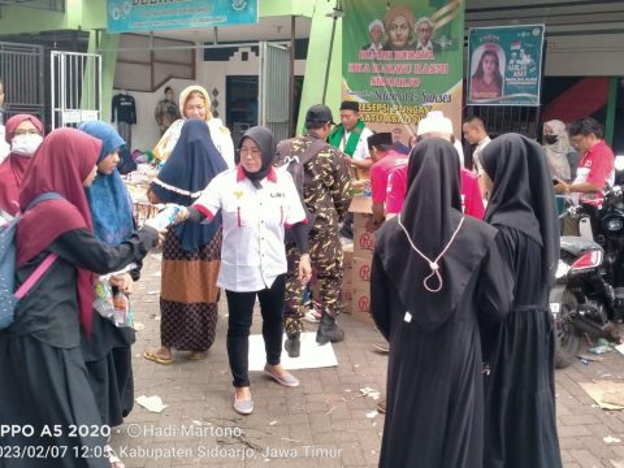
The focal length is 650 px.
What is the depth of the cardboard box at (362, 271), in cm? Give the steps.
Edges: (361, 258), (361, 281)
Actual span ≈ 20.4 cm
Span in the image = 281 - 258 = 23 px
Depth = focal length · actual span / span in the image = 650 · 20.4 / 23 = 576.5 cm
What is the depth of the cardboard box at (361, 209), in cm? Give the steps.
Edges: (361, 195), (361, 226)
Actual span ≈ 26.6 cm
Span in the image = 226 - 195 = 31 px
Depth = focal length · actual span / span in the image = 650 · 26.6 / 31 = 557.7 cm
